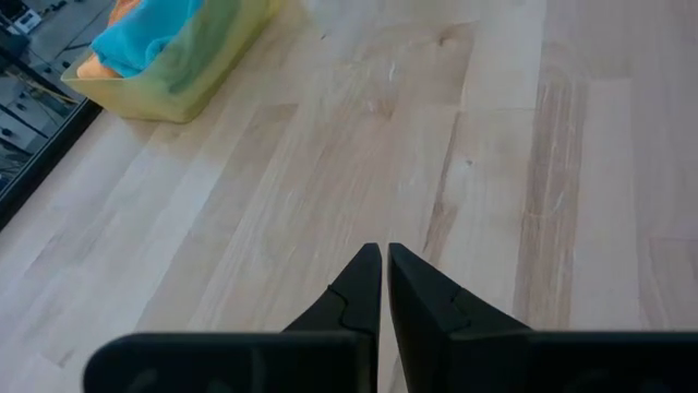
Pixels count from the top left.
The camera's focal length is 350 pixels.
the bin seen at (173, 88) depth (from camera) = 35.0cm
camera range to the spot at pixel (326, 85) = 31.5cm
the spot at pixel (257, 320) distance to camera = 21.2cm
the spot at pixel (255, 85) depth (from camera) = 36.3cm
the spot at pixel (636, 263)-to-spot at pixel (608, 151) depth gap = 3.2cm
viewer distance to the spot at pixel (36, 50) = 327.8cm
